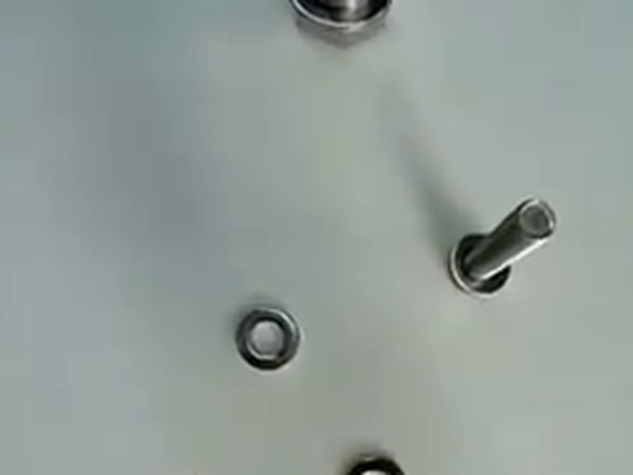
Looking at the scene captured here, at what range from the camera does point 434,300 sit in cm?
15.8

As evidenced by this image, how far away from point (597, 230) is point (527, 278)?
0.033m

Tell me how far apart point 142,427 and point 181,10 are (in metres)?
0.158

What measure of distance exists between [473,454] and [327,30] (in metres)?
0.149

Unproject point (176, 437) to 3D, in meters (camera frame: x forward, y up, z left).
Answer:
(0.154, -0.064, 0.046)

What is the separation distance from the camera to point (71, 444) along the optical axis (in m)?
0.155

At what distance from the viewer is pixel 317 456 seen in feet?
0.490

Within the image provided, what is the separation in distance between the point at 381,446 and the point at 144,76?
6.17 inches

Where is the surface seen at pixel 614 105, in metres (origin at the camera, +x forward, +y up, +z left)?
(0.169, 0.052, -0.112)

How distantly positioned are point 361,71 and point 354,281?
7.5cm

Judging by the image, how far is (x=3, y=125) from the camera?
18.7 cm

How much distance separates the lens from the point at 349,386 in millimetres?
154

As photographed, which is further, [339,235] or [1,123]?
[1,123]

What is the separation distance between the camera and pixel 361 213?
166mm

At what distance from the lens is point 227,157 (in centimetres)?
17.4

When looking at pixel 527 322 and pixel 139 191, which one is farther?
pixel 139 191

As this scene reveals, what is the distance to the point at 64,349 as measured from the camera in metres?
0.163

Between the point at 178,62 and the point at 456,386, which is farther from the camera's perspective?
the point at 178,62

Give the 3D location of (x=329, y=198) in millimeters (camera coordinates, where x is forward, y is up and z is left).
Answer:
(168, 13, -4)

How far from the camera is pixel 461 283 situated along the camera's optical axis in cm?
15.6

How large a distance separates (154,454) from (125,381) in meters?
0.026
